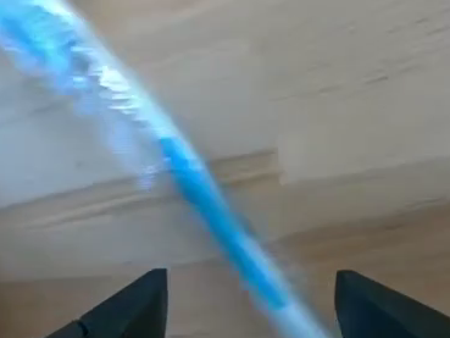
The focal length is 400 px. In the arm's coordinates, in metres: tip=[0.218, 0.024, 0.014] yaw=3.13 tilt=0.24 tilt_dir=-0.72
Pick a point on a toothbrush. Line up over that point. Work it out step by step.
Toothbrush: at (40, 28)
Spot straight below the gripper: (254, 269)
Offset right in the image ≈ -0.069 m
Offset up in the image ≈ 0.076 m
Image right, in the arm's axes = (cos(yaw), sin(yaw)) = (cos(3.13), sin(3.13)) = (-1.000, 0.012)
Image up, in the arm's axes = (-sin(yaw), cos(yaw)) = (-0.012, -1.000)
Move = offset right · image right + offset up · image up = -0.069 · (-1.000, 0.012) + 0.076 · (-0.012, -1.000) = (0.068, -0.077) m
Goal = tip + move = (0.218, 0.024) + (0.068, -0.077) = (0.286, -0.053) m
Distance to move = √(0.068² + (-0.077)²) = 0.103 m
Already lined up (within 0.02 m)? 0.103 ≥ 0.02, so no
